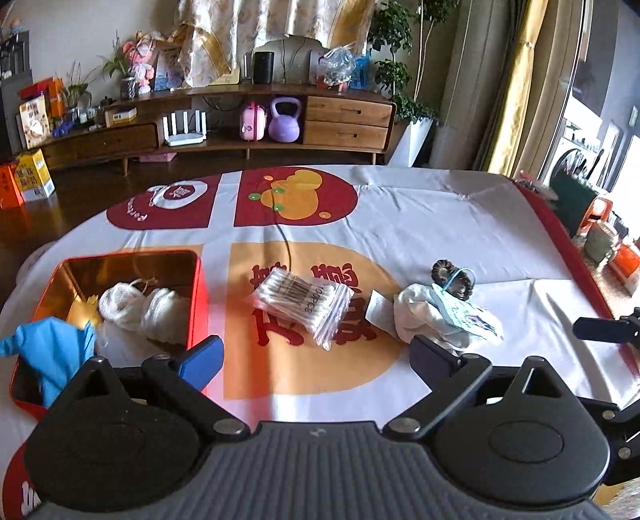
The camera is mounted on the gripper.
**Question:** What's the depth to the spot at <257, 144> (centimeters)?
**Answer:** About 159.1 cm.

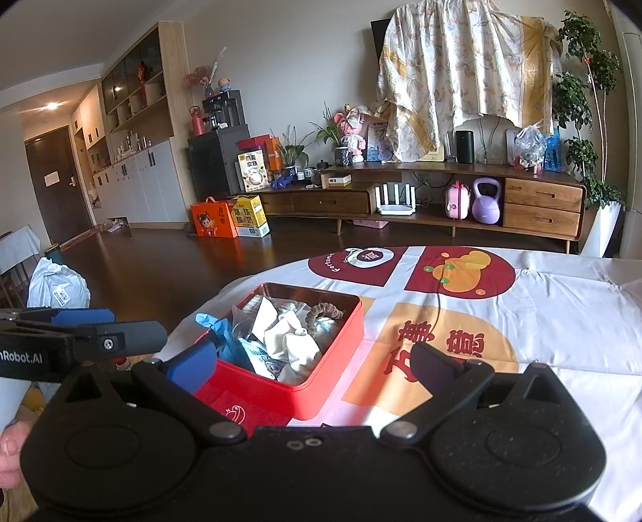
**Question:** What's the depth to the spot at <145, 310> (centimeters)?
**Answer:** About 168.1 cm.

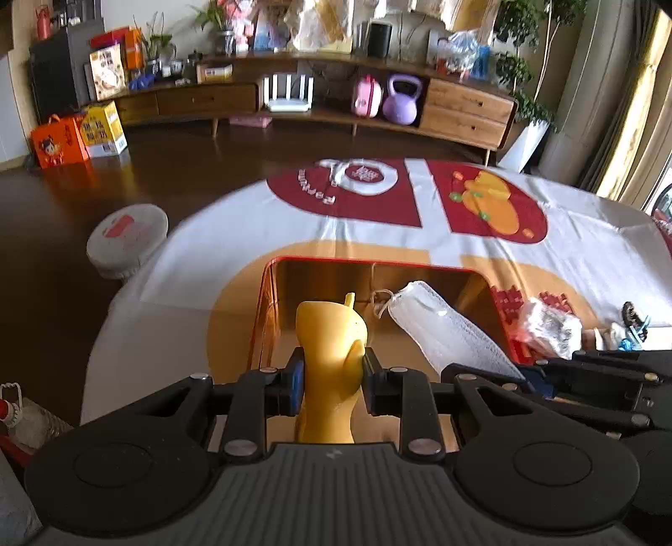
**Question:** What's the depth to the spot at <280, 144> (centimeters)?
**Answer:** About 154.2 cm.

